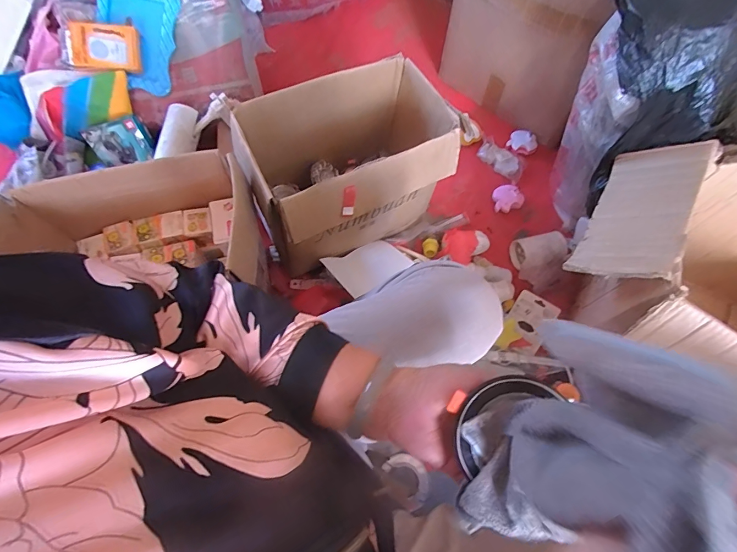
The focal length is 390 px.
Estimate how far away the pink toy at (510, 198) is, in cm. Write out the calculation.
Edge pixels: (491, 198), (524, 198)
True size ≈ 8.4 cm
Size in the image = 524 − 491 = 33 px
Distance = focal length × true size ÷ size in the image = 390 × 8.4 ÷ 33 = 99.3 cm
